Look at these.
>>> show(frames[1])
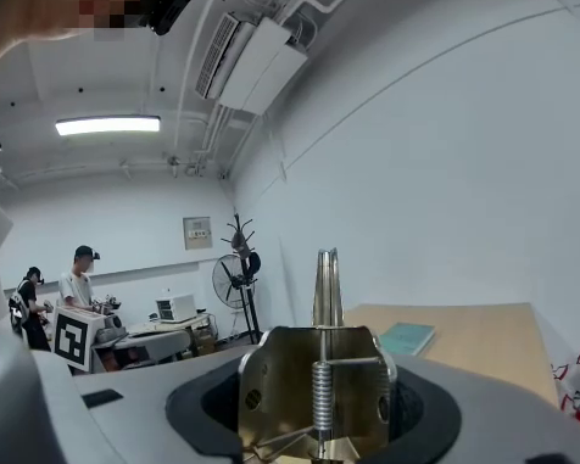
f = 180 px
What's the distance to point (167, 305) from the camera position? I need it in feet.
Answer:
Approx. 5.6ft.
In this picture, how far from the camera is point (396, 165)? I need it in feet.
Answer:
Approx. 3.2ft.
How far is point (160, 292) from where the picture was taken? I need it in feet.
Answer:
Approx. 8.9ft.
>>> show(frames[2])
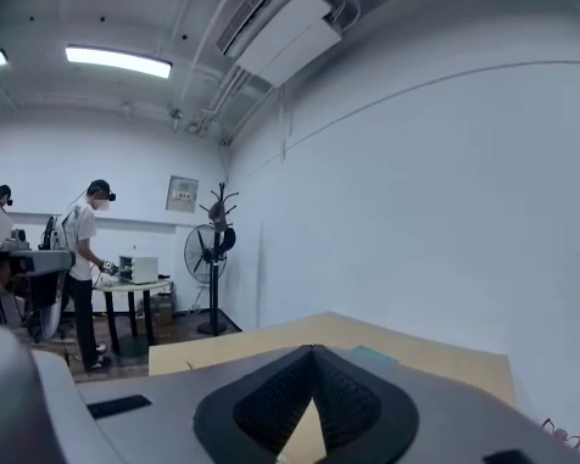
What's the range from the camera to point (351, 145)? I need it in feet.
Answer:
Approx. 3.9ft.
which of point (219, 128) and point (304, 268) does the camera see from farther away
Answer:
Point (219, 128).
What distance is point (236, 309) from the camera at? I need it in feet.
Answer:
Approx. 8.0ft.
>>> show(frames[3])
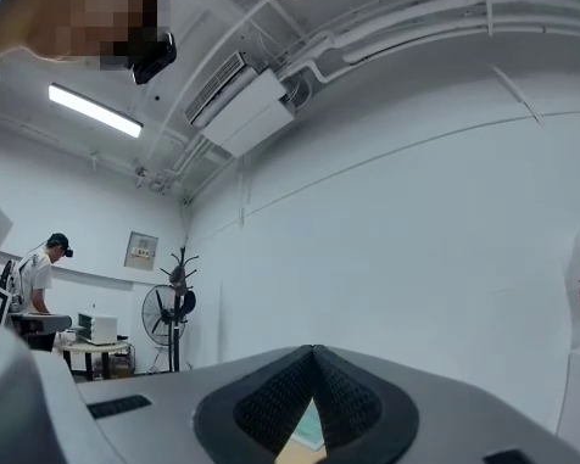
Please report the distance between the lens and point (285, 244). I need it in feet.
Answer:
Approx. 4.9ft.
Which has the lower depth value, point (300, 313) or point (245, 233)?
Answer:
Point (300, 313).
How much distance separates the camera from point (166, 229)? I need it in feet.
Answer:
Approx. 9.9ft.
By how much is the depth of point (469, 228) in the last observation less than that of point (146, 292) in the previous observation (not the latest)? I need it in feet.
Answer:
3.3ft.
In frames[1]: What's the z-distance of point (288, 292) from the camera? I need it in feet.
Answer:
Approx. 6.9ft.
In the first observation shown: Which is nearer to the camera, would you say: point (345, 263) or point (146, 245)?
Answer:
Point (345, 263).
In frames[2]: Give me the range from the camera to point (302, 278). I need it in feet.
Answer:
Approx. 4.6ft.
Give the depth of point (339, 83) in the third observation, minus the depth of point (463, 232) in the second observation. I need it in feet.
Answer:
3.7ft.
